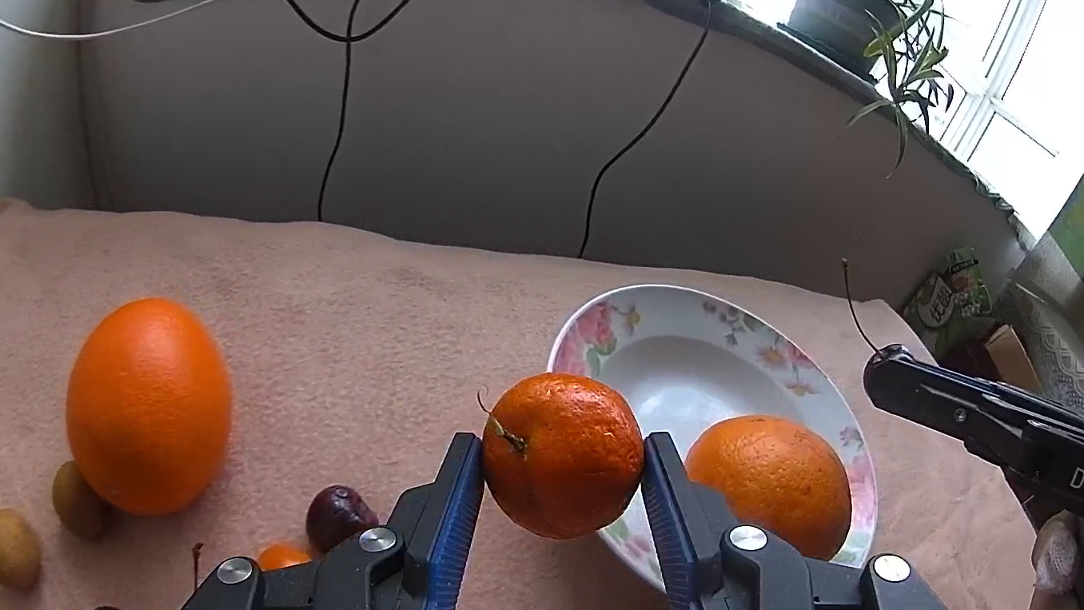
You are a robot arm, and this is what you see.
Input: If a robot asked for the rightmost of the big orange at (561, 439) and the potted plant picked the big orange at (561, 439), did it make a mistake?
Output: yes
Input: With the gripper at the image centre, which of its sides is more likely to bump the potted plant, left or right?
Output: right
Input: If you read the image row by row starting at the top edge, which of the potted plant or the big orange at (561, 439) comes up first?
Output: the potted plant
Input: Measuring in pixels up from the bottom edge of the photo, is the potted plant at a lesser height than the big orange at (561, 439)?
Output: no
